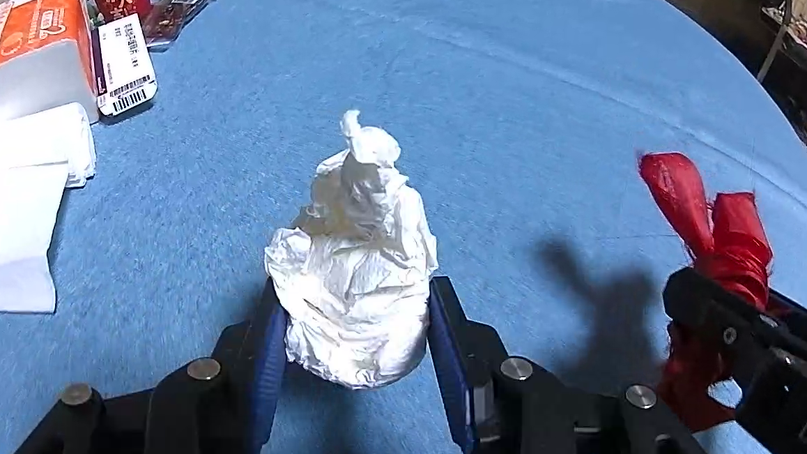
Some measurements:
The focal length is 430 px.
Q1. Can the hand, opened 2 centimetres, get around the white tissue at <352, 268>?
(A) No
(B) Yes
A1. A

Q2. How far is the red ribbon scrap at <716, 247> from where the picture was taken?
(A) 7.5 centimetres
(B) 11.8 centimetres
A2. B

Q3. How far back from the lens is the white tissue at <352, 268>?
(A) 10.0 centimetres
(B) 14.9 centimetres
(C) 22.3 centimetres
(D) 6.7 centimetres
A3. A

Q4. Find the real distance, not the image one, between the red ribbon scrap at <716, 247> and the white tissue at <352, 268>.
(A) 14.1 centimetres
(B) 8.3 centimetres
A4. A

